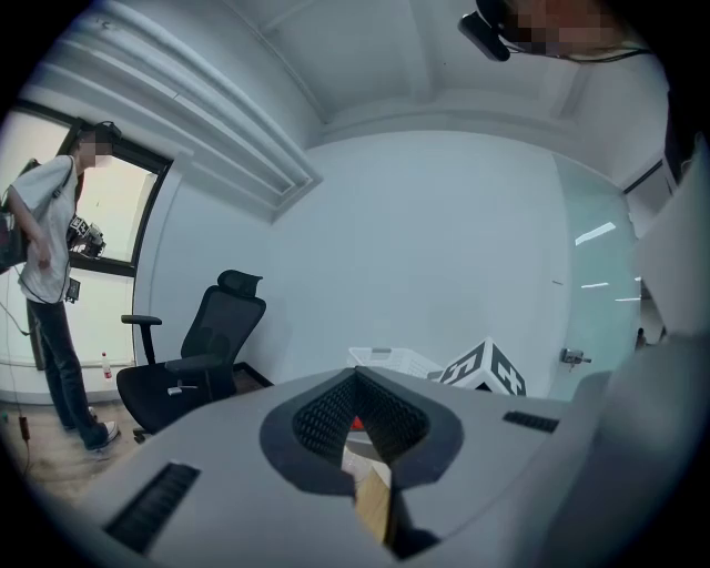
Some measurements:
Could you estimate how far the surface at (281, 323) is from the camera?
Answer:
Somewhere near 53.3 in.
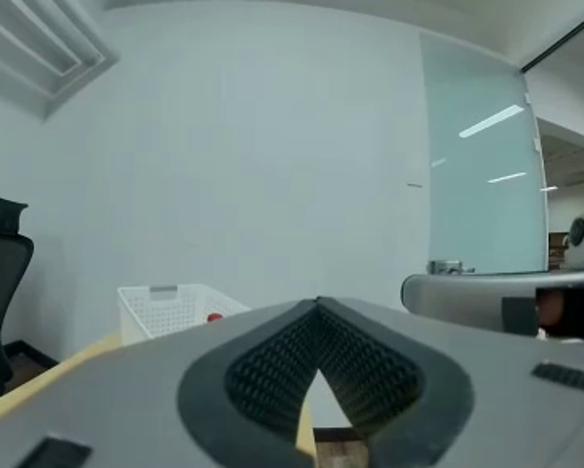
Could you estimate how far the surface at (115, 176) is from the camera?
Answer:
Somewhere near 45.4 in.
